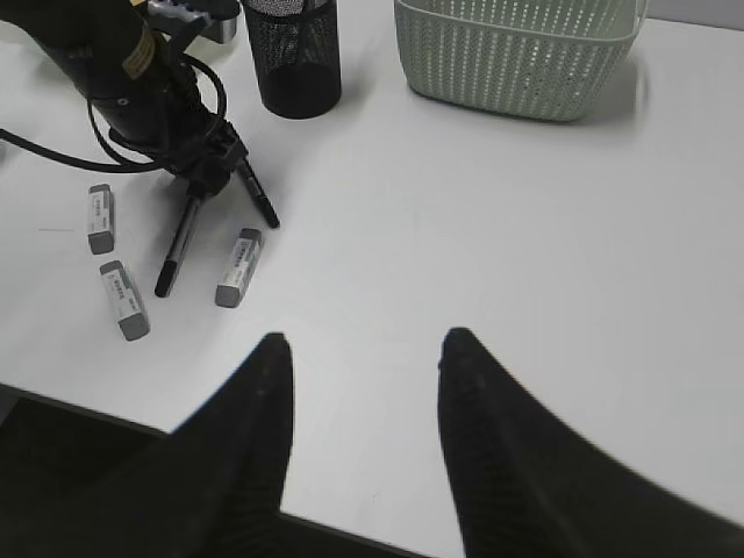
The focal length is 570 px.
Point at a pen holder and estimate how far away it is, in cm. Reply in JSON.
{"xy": [293, 59], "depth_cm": 46.8}
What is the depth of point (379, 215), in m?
0.434
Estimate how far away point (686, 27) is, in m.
0.584
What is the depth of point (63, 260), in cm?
41.1
